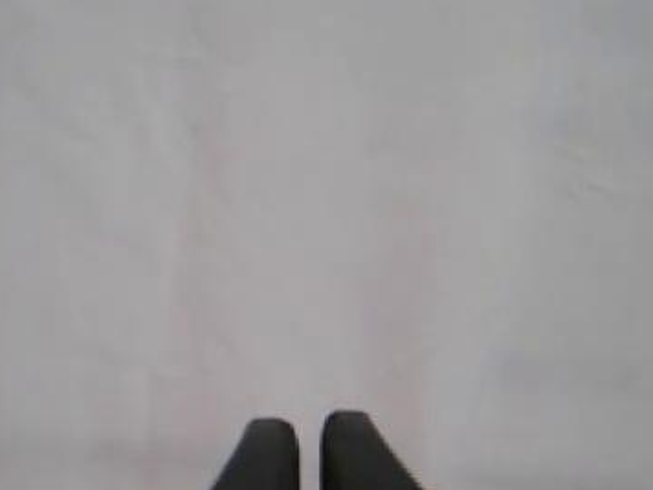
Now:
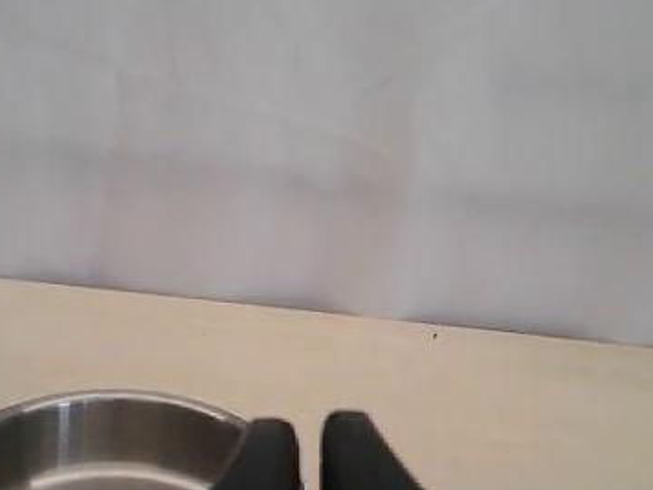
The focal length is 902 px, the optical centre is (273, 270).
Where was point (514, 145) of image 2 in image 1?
[519, 427]
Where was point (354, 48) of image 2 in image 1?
[363, 346]
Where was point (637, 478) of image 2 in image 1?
out of view
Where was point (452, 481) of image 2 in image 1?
out of view
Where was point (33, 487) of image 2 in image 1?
out of view
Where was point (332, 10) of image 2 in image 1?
[341, 314]
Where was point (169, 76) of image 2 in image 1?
[196, 375]
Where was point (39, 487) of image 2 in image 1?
out of view
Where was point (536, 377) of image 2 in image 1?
out of view
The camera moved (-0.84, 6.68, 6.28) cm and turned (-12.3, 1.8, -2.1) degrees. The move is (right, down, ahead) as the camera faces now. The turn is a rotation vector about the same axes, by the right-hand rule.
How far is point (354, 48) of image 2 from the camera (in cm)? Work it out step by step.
Same point in image 1: (363, 346)
Lens distortion: small
Corrected for the turn = (363, 346) rotated by (12.3, -1.8, 2.1) degrees = (335, 154)
Disparity in y = 154 - 48 = 106 px
Pixels from centre = 154 - 270 = -116 px
Depth = (focal length * move down - pixels from centre * move ahead) / disparity = (902 * 6.68 - (-116) * 6.28) / 106 = (6025.36 - (-728.48)) / 106 = 6753.84 / 106 = 63.7 cm
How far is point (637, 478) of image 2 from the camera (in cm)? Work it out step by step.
Same point in image 1: out of view, so can't triangulate
Estimated depth: about 55.3 cm
